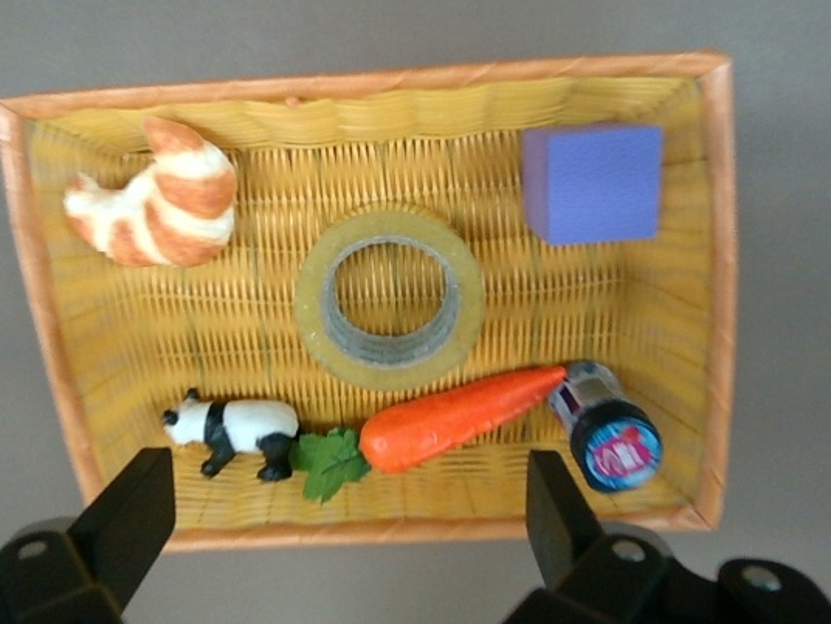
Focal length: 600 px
In my own camera frame, to point at the purple cube I have to go up.
In my own camera frame, to point at the light orange-yellow basket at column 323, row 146 I have to go up.
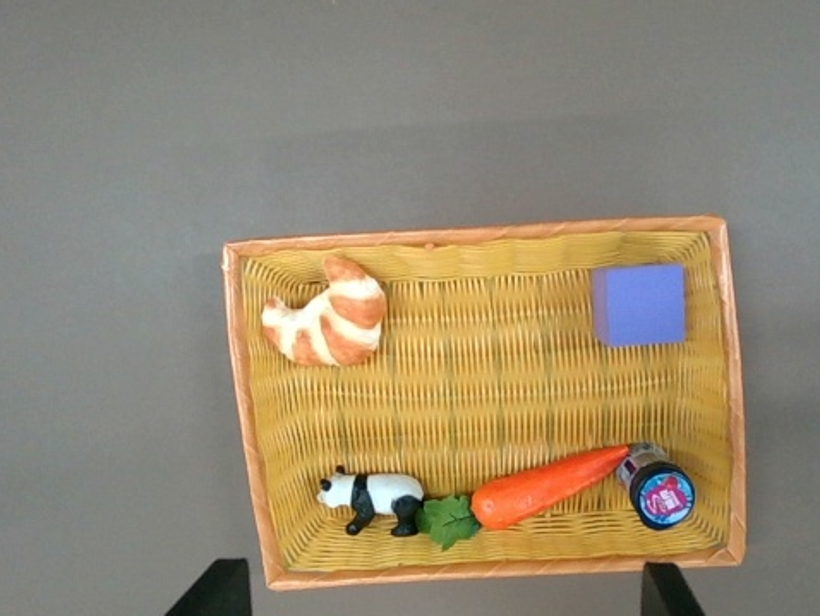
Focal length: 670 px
In my own camera frame, to point at the croissant I have to go up.
In my own camera frame, to point at the purple cube I have to go up.
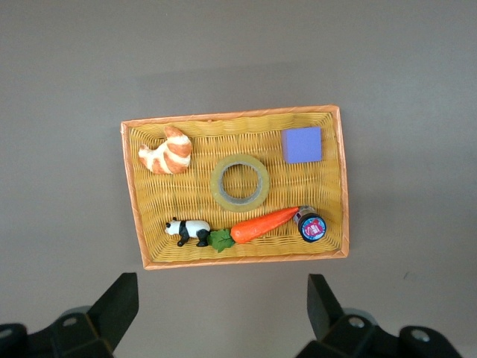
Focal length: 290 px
In my own camera frame, to point at the purple cube I have to go up.
In my own camera frame, to point at the croissant I have to go up.
